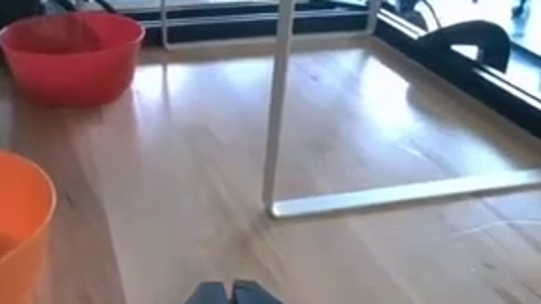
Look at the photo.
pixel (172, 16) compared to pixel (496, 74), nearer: Pixel (496, 74)
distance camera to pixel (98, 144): 0.431 m
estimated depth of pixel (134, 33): 0.519 m
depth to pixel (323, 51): 0.637 m
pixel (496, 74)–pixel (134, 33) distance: 0.299 m
